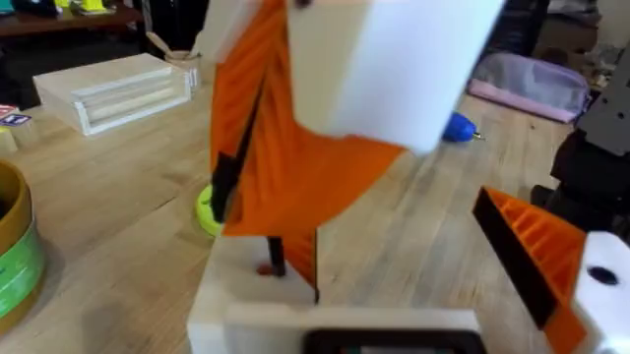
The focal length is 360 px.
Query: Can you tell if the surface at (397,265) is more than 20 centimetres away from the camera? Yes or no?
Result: Yes
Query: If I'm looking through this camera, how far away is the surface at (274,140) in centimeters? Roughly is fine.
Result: Maybe 11 centimetres.
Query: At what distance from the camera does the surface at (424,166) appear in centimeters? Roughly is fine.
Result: It's 56 centimetres away.
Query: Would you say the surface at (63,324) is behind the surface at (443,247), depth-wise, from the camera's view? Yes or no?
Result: No
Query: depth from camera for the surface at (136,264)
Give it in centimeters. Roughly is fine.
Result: Approximately 35 centimetres.
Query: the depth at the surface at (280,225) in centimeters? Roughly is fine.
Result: 12 centimetres or so.
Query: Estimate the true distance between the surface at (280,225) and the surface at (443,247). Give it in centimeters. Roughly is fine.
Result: Close to 34 centimetres.
